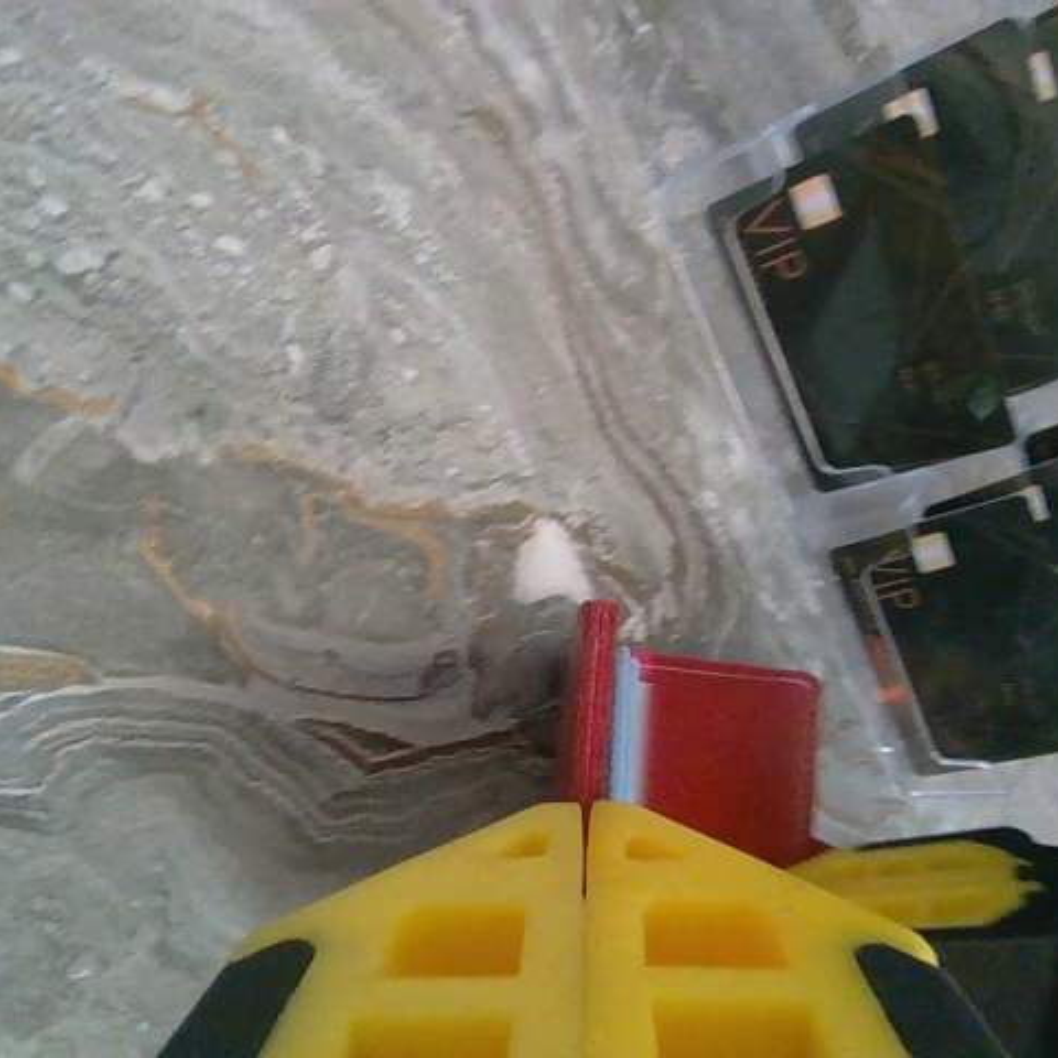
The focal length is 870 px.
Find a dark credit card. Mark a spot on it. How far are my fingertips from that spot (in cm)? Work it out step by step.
Where the fingertips would meet: at (582, 855), depth ≈ 9.3 cm
Dark credit card: at (856, 270), depth ≈ 21.5 cm
Forward = object depth - fingertip depth = 21.5 - 9.3 = 12.2 cm
Right of the fingertips ≈ 7.0 cm
Down from the fingertips ≈ -10.0 cm
Total distance = √(forward² + right² + down²) = √(12.2² + 7.0² + (-10.0)²) = 17.3 cm
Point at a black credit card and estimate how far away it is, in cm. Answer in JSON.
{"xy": [979, 93], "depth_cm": 20.1}
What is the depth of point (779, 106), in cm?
26.1
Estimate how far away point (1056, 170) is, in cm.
20.8
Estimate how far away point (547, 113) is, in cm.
18.9
